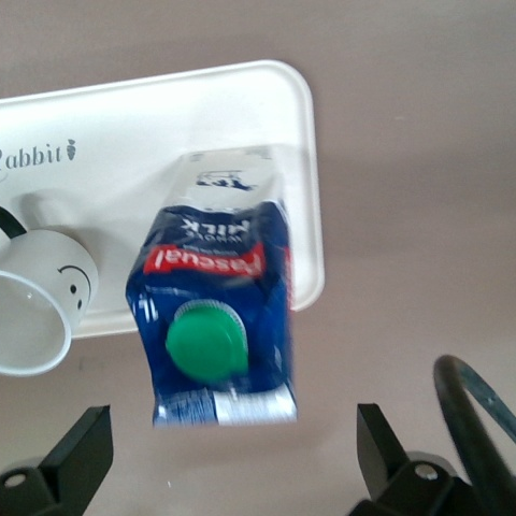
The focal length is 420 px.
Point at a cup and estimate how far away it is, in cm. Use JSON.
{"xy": [9, 312], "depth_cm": 35.6}
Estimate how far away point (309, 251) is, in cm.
37.8
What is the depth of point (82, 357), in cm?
43.4
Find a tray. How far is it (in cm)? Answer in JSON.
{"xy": [79, 160], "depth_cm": 33.8}
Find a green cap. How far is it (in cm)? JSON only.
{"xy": [208, 338], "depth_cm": 17.8}
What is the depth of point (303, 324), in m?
0.423
